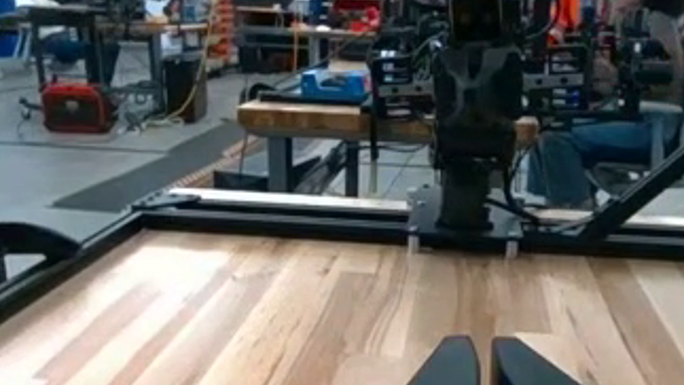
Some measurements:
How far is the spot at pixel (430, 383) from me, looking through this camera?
Along the camera's viewing axis, the spot at pixel (430, 383) is 8.3 cm out.
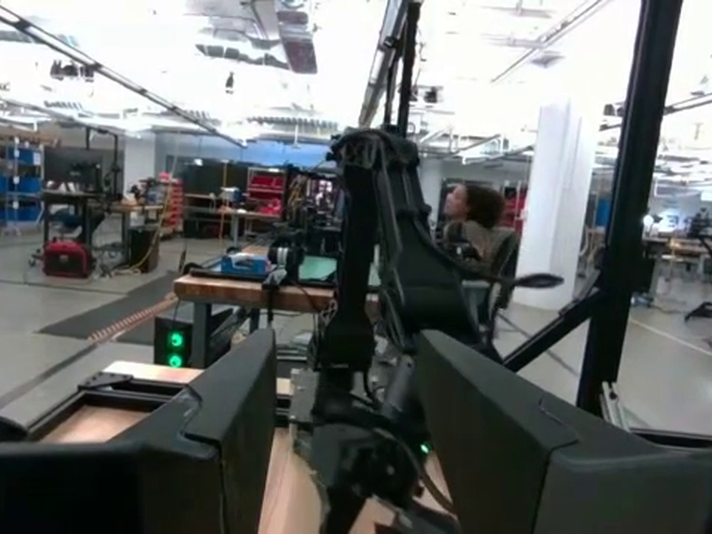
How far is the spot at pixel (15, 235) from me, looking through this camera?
Along the camera's viewing axis, the spot at pixel (15, 235) is 554.6 cm out.
